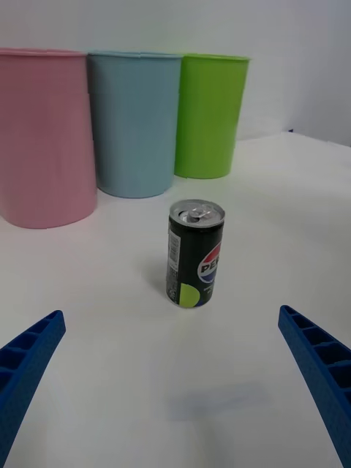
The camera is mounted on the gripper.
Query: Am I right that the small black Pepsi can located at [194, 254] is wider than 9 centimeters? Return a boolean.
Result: false
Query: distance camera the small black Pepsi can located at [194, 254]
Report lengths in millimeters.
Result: about 265 millimeters
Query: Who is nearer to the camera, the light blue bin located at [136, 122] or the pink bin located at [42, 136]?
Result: the pink bin
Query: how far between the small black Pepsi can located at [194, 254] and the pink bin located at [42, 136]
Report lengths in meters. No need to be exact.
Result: about 0.25 meters
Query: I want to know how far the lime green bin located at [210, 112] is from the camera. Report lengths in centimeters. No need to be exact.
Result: about 53 centimeters
